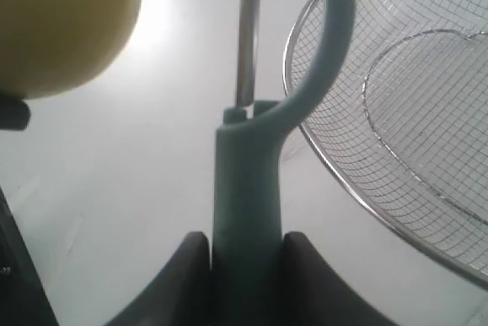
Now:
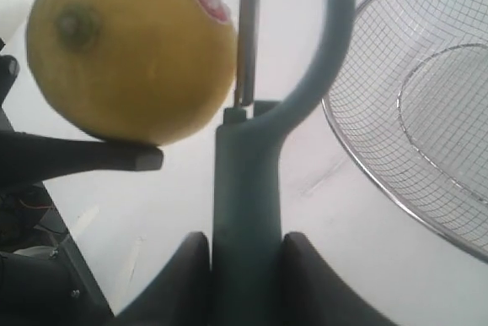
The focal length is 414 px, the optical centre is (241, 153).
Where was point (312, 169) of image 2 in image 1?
hidden
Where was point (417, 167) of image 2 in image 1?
[376, 156]
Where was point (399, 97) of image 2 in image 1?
[365, 81]
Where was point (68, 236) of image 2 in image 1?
[5, 207]
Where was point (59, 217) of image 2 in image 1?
out of view
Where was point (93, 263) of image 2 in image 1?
[29, 237]
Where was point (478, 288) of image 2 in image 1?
[427, 287]
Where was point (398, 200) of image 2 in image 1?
[351, 189]
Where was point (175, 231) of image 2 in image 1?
[119, 209]
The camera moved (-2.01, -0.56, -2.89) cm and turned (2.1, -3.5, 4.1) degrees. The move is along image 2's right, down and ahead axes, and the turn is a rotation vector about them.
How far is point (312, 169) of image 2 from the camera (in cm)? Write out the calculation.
In image 1: hidden, so can't triangulate
Estimated depth ~ 39.2 cm
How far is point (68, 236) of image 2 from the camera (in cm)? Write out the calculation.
In image 1: (5, 207)
Lens distortion: small
Corrected for the turn = (5, 207) rotated by (-2.1, 3.5, -4.1) degrees = (41, 236)
Parallax in x = 41 - 68 = -27 px
Pixels from centre = 41 - 241 = -200 px
Depth = (focal length * move right - pixels from centre * move ahead) / parallax = (414 * (-2.01) - (-200) * (-2.89)) / (-27) = (-832.14 - 578) / (-27) = -1410.14 / (-27) = 52.2 cm
